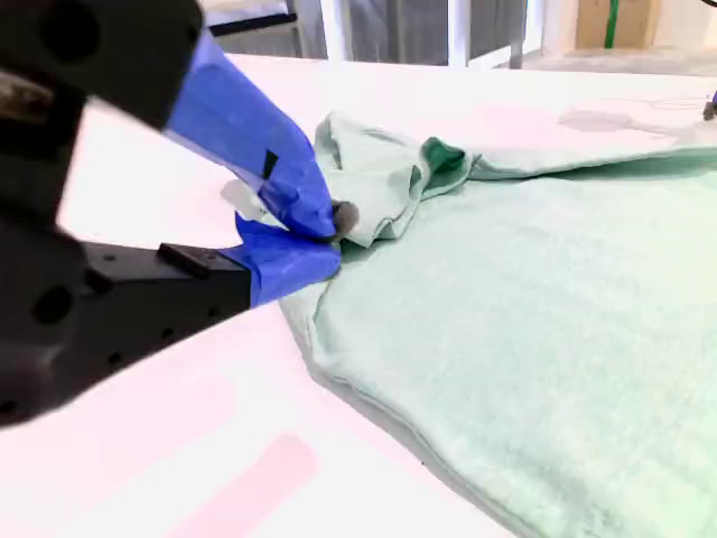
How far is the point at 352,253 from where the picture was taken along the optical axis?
0.128m
